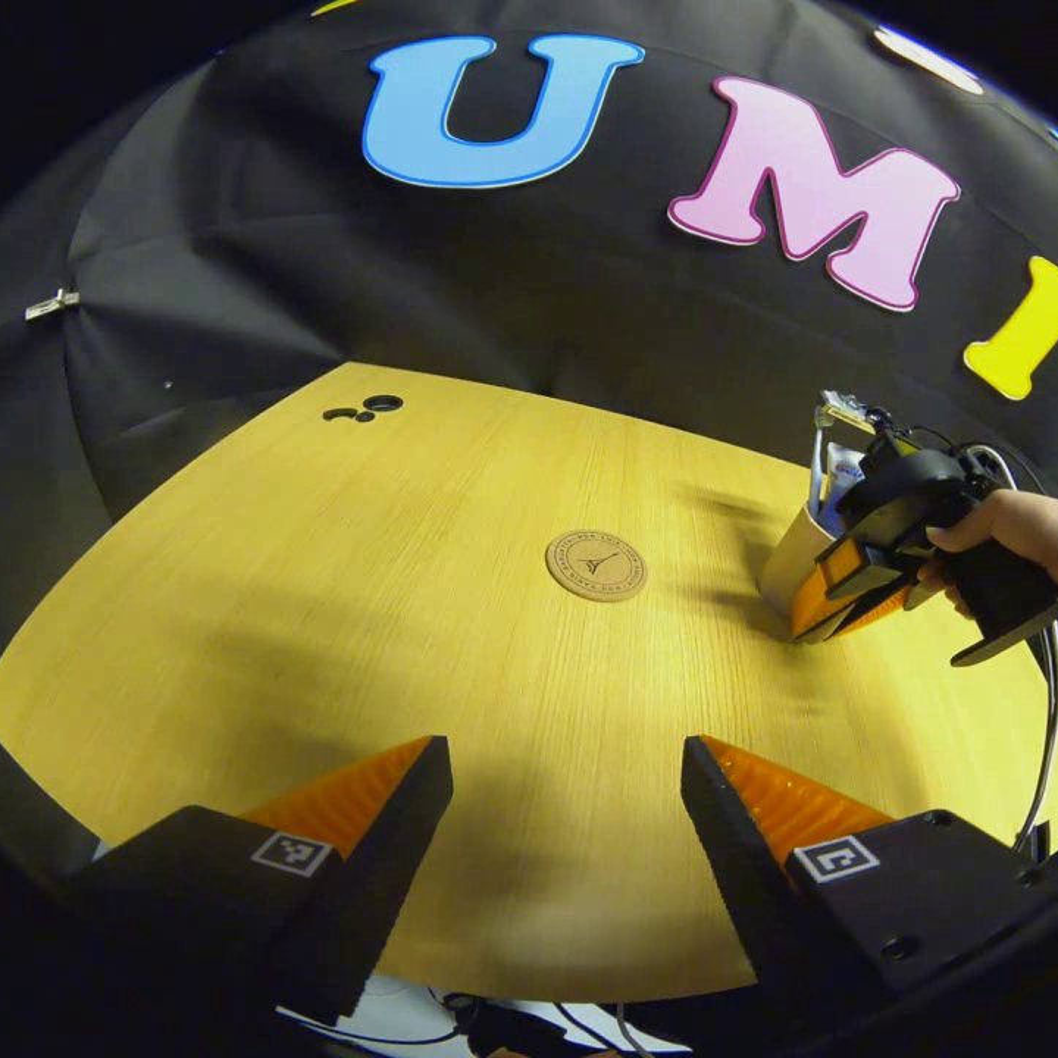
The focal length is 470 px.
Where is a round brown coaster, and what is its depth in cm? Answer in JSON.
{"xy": [597, 567], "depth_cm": 40.8}
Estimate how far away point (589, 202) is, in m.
0.414
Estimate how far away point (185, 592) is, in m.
0.271
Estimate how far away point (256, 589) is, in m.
0.296
